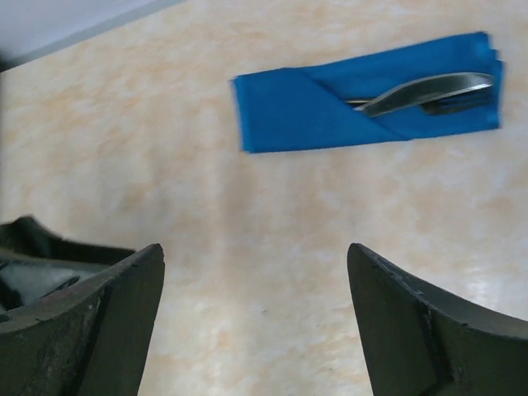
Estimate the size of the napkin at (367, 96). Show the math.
Physical span ≈ 24.6 cm
Edge pixels: (239, 115), (502, 78)
Span in pixels = √((502 − 239)² + (115 − 78)²) = 266 px
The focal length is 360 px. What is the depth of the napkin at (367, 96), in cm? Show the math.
Depth = focal length × physical span ÷ span in pixels = 360 × 24.6 ÷ 266 = 33.3 cm
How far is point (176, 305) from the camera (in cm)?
40.7
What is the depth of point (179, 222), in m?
0.421
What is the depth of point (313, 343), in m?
0.348
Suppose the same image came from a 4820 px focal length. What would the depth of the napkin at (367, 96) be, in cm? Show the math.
Depth = focal length × physical span ÷ span in pixels = 4820 × 24.6 ÷ 266 = 445.8 cm
